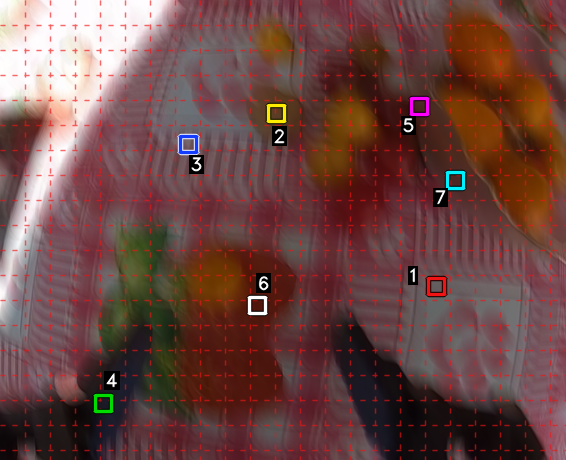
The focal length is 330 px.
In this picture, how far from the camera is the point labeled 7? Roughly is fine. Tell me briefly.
About 11 cm from the camera.
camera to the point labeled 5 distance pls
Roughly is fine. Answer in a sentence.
The camera is 12 cm from the point labeled 5.
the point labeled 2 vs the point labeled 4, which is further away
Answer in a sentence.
My answer is the point labeled 2.
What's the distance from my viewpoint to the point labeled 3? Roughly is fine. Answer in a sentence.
It's roughly 15 cm from the lens.
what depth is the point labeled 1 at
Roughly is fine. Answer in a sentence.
I'd estimate 13 cm.
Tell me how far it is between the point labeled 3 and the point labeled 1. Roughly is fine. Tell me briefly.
Estimated: 13 cm.
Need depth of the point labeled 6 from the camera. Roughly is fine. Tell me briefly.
Estimated at 13 cm.
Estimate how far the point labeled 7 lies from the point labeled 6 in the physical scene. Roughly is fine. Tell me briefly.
Around 9 cm, point to point.
